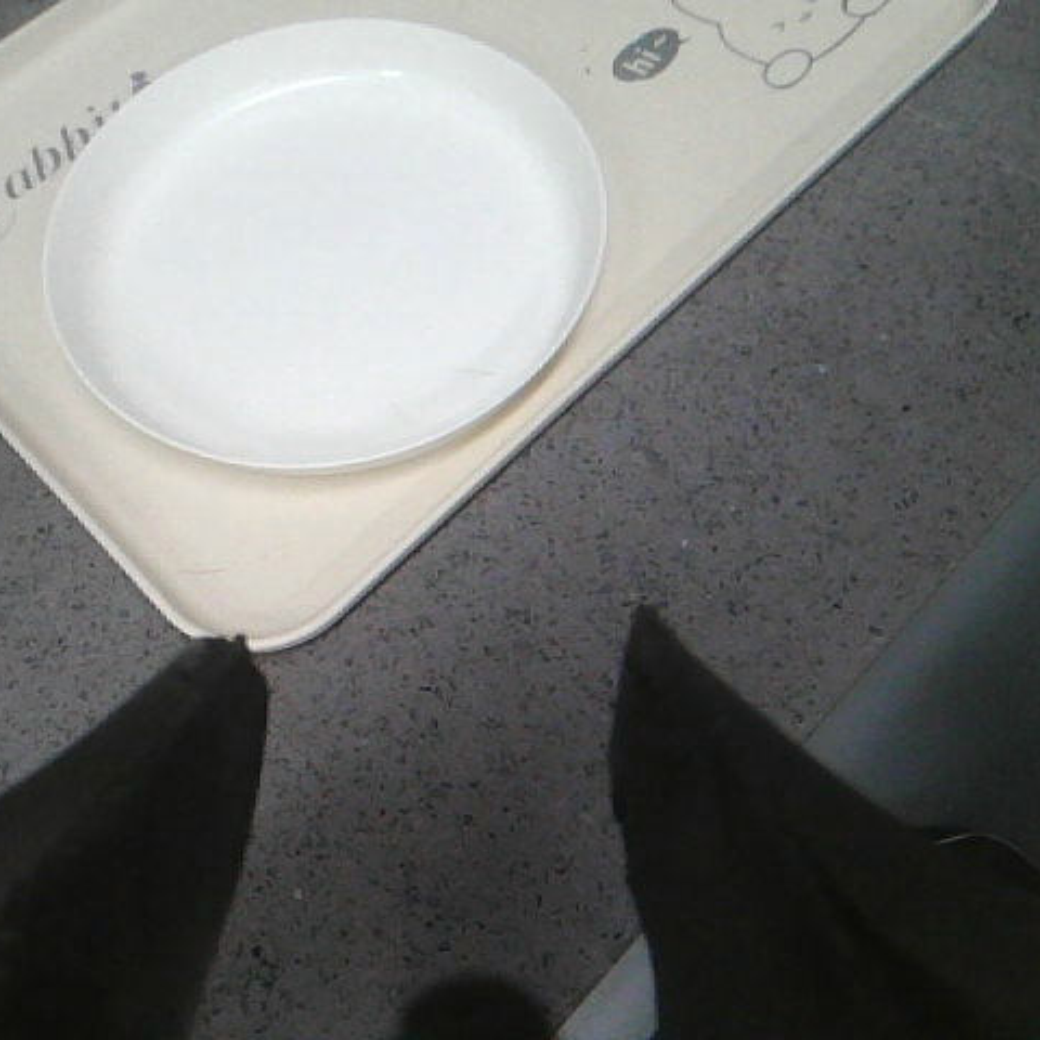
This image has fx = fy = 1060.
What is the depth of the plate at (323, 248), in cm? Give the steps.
True size ~ 18.3 cm
Edges: (46, 245), (603, 245)
Size in the image = 603 - 46 = 557 px
Depth = focal length * true size / size in the image = 1060 * 18.3 / 557 = 34.8 cm
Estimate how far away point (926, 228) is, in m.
0.35
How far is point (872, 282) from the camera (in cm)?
34.2
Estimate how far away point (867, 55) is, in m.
0.39
